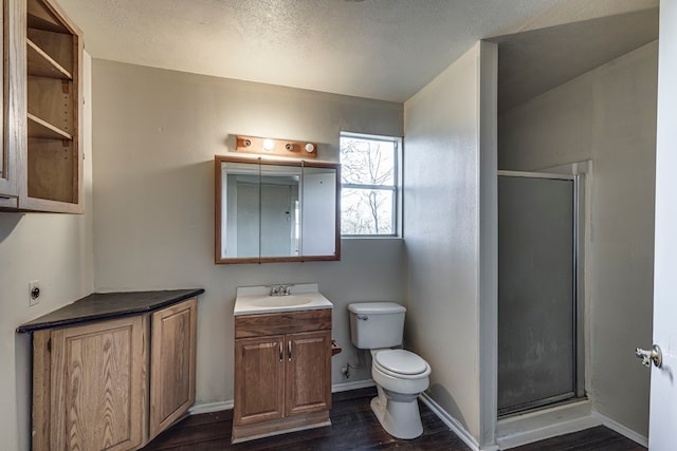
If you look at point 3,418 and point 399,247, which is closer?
point 3,418

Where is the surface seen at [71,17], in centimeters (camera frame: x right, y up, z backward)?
(-152, 119, -166)

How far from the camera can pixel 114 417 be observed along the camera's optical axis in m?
1.66

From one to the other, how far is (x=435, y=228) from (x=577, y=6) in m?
1.50

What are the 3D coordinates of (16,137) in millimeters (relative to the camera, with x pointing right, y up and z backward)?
(-1241, 338, -1117)

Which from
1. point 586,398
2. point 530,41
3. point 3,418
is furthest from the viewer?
point 586,398

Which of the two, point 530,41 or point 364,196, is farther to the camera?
point 364,196

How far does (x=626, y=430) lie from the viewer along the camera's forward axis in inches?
75.5

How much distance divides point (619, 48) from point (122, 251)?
3.66 m

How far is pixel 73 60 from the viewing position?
1.51 meters

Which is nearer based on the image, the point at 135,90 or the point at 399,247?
the point at 135,90

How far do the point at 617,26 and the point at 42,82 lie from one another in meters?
3.19

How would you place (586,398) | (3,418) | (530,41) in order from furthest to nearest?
(586,398) → (530,41) → (3,418)

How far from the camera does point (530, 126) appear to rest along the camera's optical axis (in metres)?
2.65

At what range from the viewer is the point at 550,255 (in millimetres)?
2254

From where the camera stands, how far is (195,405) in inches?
86.3

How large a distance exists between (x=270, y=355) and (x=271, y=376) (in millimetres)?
143

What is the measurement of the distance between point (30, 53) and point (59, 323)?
1.29m

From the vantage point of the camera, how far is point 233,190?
2.28 m

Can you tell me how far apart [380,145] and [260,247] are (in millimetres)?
1486

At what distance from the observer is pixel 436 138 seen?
2.30 metres

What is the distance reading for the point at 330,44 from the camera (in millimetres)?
1868

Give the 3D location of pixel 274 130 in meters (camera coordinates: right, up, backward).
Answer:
(-0.53, 0.79, -2.42)
